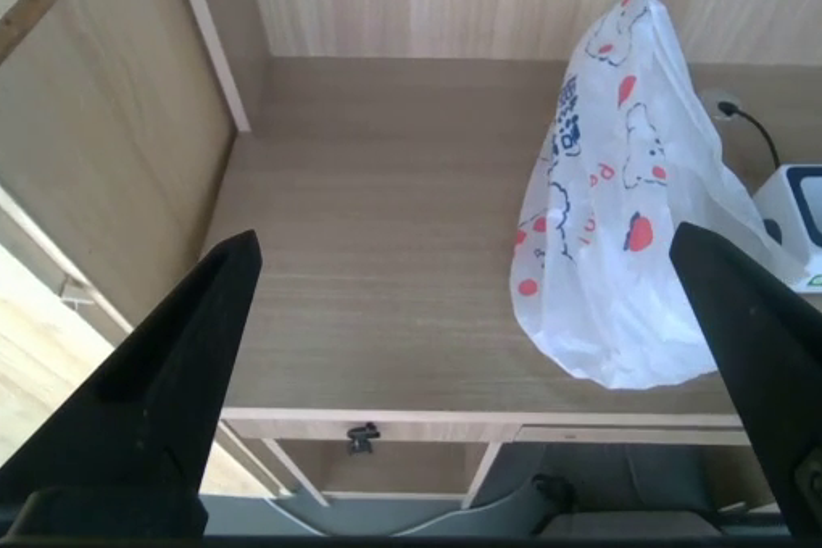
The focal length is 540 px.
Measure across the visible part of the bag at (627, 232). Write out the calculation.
Real span ≈ 26.9 cm
Edges: (558, 101), (701, 373)
Span in the image = √((701 - 558)² + (373 - 101)²) = 307 px
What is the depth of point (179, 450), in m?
0.089
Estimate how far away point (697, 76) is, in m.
0.680
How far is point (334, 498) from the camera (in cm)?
101.3
